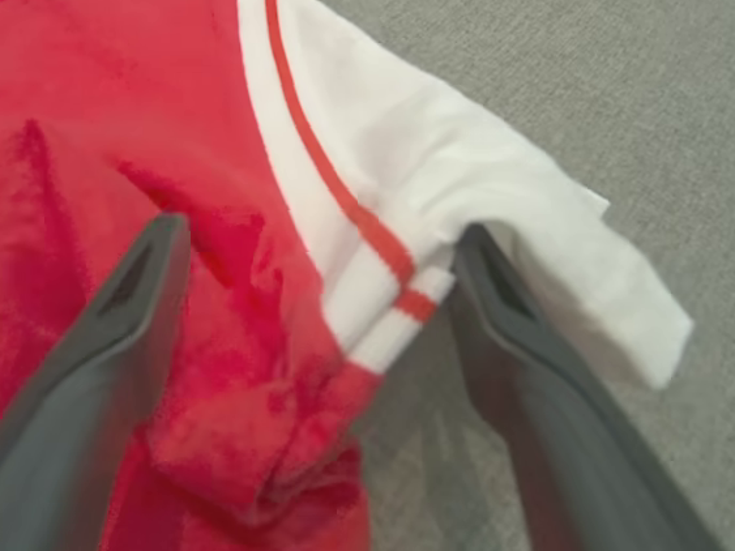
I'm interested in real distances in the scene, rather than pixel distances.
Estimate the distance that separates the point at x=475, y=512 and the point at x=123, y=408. Around 8.2 centimeters.
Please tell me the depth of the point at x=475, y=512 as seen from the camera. The camera is 13.4 centimeters from the point at x=475, y=512.
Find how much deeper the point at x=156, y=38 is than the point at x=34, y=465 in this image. It's 10.3 centimeters deeper.
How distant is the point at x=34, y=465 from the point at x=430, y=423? About 9.0 centimeters, straight-line.
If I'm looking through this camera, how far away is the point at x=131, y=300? Depth: 8.3 centimeters.
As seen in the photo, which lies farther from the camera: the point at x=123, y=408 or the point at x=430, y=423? My answer is the point at x=430, y=423.
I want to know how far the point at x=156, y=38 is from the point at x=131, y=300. About 11.2 centimeters apart.
